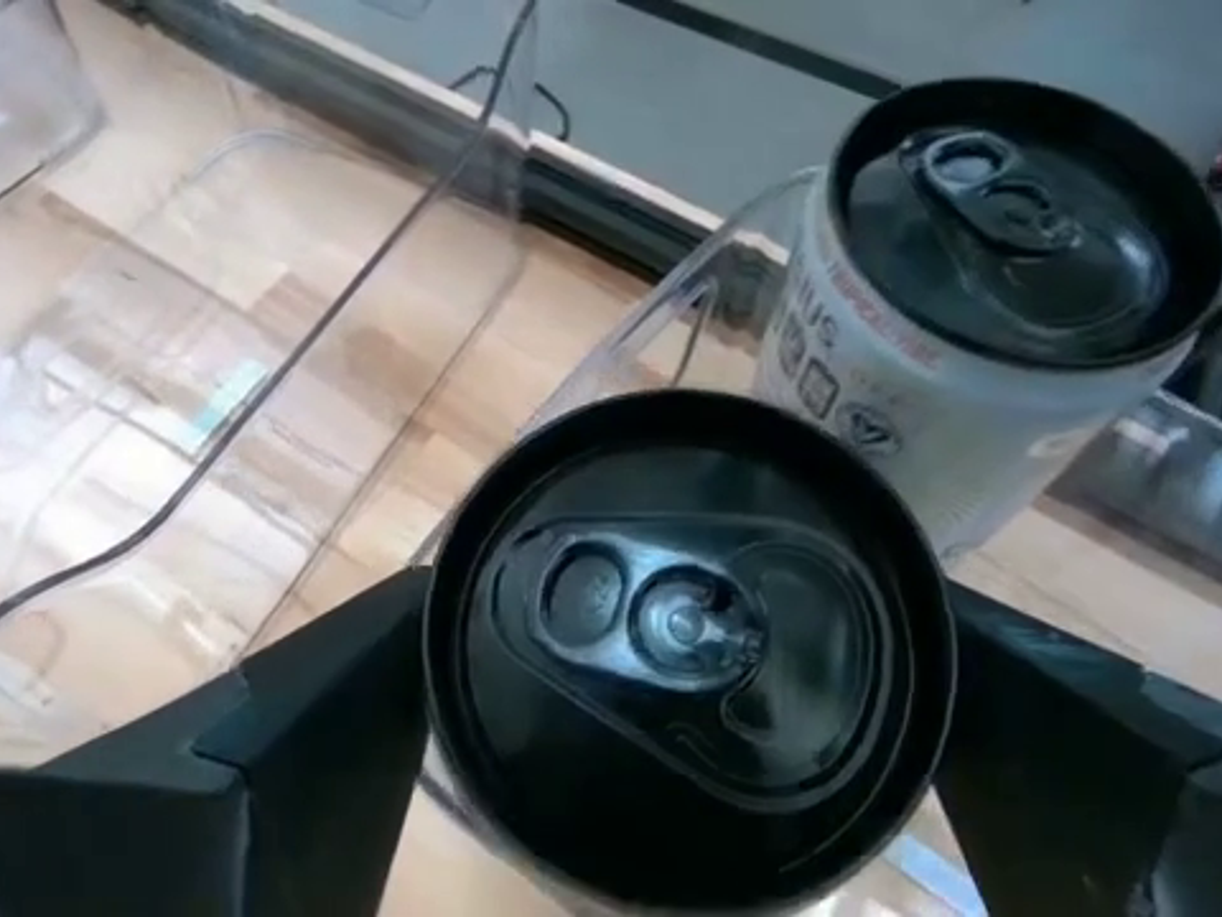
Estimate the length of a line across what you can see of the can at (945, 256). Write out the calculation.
Physical span ≈ 5.3 cm
Opposite edges: (833, 156), (1120, 411)
Span in pixels = √((1120 - 833)² + (411 - 156)²) = 384 px
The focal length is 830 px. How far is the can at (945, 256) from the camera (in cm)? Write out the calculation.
Distance = focal length × physical span / span in pixels = 830 × 5.3 / 384 = 11.5 cm
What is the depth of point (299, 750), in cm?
6.8
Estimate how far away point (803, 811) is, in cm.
7.8
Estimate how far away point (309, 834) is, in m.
0.071
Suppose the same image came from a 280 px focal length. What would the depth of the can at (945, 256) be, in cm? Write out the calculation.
Distance = focal length × physical span / span in pixels = 280 × 5.3 / 384 = 3.9 cm
